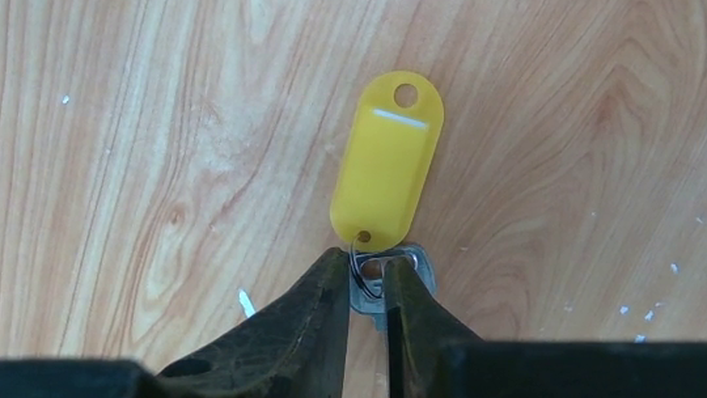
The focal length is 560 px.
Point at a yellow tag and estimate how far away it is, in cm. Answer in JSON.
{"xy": [398, 118], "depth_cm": 13.9}
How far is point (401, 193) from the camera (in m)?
0.14
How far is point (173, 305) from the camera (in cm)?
16.4
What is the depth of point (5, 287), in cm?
16.4
